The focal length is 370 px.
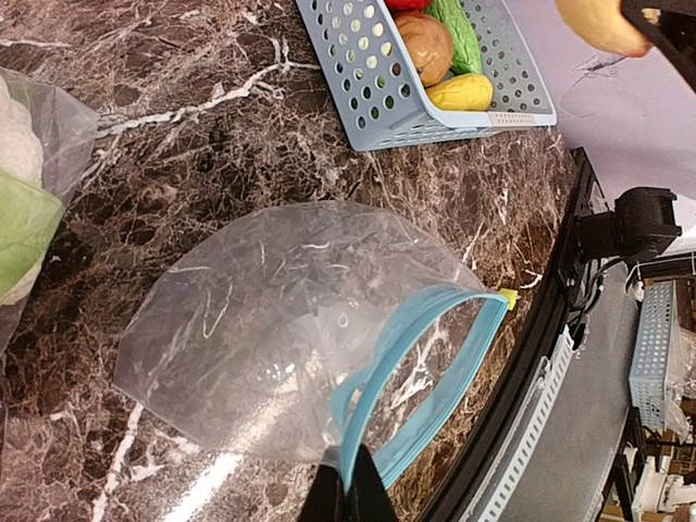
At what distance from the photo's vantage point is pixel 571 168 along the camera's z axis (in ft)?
1.64

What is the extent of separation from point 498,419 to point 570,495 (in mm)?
292

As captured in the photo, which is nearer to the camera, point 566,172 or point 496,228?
point 496,228

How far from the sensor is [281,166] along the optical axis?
23.1 centimetres

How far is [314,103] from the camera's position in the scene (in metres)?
0.25

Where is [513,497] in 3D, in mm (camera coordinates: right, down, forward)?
(195, 262, 327)

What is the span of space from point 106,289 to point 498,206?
1.150 feet

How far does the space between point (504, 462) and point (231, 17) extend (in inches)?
18.28

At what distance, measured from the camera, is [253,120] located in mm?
224

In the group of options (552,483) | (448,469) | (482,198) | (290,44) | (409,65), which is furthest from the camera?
(552,483)

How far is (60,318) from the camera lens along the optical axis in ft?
0.50

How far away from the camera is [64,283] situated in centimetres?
15.5

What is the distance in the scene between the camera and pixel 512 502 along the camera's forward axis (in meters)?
0.33

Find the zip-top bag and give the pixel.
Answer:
[272, 326]

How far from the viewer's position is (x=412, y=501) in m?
0.25

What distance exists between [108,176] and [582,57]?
65.2 centimetres

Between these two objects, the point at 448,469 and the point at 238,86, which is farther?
the point at 448,469

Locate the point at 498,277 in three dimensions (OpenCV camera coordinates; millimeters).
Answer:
(156, 15, 341)
